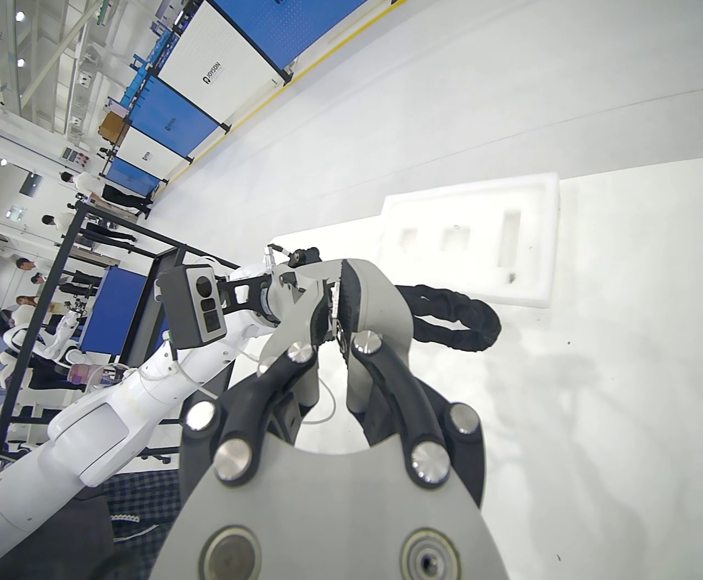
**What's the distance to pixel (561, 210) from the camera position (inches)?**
It's roughly 15.3 in from the lens.

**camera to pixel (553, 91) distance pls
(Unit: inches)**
41.0 in.

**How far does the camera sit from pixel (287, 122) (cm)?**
About 275.2 cm from the camera.

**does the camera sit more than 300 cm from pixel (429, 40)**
No

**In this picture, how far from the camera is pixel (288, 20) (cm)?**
It's 245.0 cm away.

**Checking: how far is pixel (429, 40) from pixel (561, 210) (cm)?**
My estimate is 200.9 cm.

